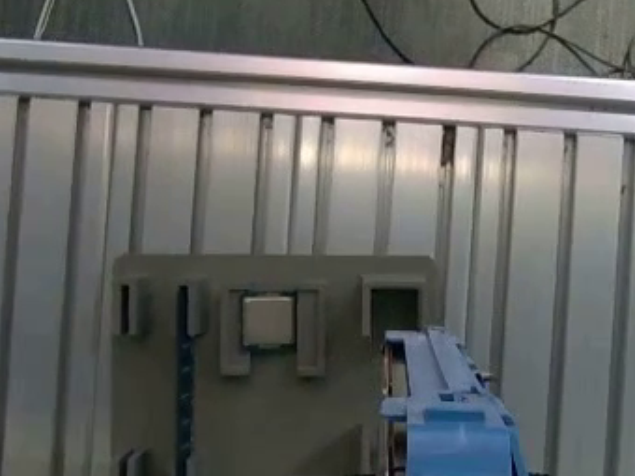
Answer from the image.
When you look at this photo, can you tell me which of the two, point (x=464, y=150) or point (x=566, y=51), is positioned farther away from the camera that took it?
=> point (x=566, y=51)
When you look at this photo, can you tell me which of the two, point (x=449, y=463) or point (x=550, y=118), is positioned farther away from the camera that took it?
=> point (x=550, y=118)
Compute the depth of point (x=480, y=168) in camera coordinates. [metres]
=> ~0.478 m
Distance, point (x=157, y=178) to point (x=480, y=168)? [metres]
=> ~0.211 m
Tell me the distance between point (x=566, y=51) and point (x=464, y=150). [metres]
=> ~0.936 m
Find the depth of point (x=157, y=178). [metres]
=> ~0.496 m
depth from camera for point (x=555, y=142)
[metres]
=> ~0.474 m
